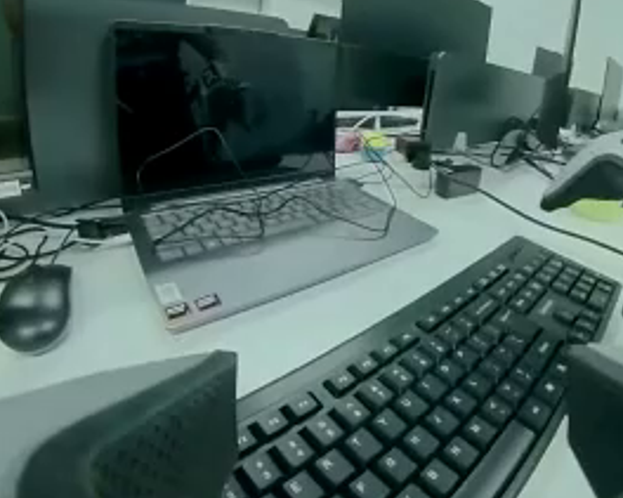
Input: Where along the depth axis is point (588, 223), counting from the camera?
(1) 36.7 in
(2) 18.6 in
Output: 2
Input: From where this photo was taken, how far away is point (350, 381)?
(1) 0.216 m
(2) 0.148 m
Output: 1
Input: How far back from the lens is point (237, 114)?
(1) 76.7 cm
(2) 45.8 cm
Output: 2
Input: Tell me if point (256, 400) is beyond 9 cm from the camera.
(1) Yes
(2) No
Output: 1
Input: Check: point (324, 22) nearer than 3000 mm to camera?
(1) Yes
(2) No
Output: 1
